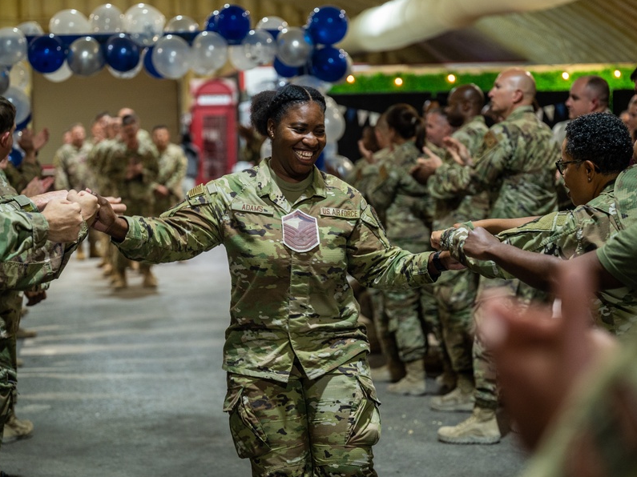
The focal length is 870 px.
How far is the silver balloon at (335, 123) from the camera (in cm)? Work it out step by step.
Endpoints: (333, 108), (336, 142)
Physical size ≈ 35.6 cm
Apparent size = √((336 − 333)² + (142 − 108)²) = 34 px
Depth = focal length × physical size / apparent size = 870 × 35.6 / 34 = 910.9 cm
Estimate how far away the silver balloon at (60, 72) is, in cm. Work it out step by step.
Endpoints: (43, 76), (67, 61)
Physical size ≈ 30.5 cm
Apparent size = √((67 − 43)² + (76 − 61)²) = 28 px
Depth = focal length × physical size / apparent size = 870 × 30.5 / 28 = 947.7 cm
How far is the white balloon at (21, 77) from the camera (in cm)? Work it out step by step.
Endpoints: (24, 61), (24, 92)
Physical size ≈ 31.2 cm
Apparent size = 92 − 61 = 31 px
Depth = focal length × physical size / apparent size = 870 × 31.2 / 31 = 875.6 cm
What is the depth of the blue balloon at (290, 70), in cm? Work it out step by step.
Endpoints: (272, 63), (303, 73)
Physical size ≈ 32.9 cm
Apparent size = √((303 − 272)² + (73 − 63)²) = 33 px
Depth = focal length × physical size / apparent size = 870 × 32.9 / 33 = 867.4 cm
